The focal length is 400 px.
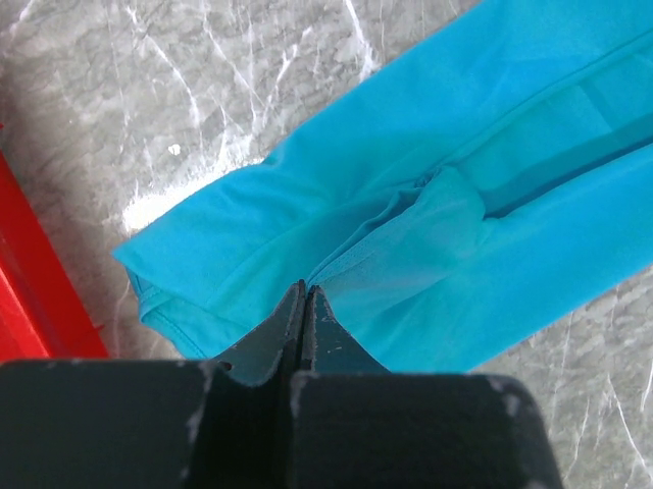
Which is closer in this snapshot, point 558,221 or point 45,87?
point 45,87

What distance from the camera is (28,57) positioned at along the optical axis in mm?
255

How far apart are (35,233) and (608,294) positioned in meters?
0.421

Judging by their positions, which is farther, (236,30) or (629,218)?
(629,218)

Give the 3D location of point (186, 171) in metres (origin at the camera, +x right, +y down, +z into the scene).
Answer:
(-0.096, -0.052, 0.274)

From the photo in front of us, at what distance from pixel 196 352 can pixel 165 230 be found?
0.095 meters

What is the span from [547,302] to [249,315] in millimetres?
223

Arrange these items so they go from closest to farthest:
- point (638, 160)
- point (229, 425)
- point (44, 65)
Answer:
point (229, 425)
point (44, 65)
point (638, 160)

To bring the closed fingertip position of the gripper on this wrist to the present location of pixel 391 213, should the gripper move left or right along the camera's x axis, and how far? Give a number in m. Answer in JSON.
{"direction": "right", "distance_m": 0.052}

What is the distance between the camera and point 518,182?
28.9 centimetres

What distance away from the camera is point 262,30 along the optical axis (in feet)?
0.864

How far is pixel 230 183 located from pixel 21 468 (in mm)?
245

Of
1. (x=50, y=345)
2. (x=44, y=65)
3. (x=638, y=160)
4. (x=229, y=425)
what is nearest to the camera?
(x=229, y=425)

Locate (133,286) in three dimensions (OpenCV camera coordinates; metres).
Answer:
(-0.137, 0.028, 0.283)

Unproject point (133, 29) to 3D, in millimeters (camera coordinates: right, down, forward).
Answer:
(-125, -142, 257)

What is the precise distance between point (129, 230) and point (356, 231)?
0.159 metres

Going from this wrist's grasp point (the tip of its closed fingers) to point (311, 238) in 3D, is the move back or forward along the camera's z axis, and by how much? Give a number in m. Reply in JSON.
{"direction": "forward", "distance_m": 0.127}

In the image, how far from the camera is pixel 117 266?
0.281m

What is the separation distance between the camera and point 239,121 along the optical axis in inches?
10.70

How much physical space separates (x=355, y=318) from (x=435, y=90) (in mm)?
168

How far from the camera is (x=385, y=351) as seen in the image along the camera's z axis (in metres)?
0.302

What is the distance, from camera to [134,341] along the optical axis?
0.954 feet

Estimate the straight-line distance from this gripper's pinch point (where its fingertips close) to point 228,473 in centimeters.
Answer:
10.5

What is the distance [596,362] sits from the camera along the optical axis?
322 millimetres

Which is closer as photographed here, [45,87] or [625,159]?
[45,87]

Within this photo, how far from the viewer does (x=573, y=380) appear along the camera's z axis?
324 millimetres

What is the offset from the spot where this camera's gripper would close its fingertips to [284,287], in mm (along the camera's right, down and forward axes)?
(-23, 11, 135)
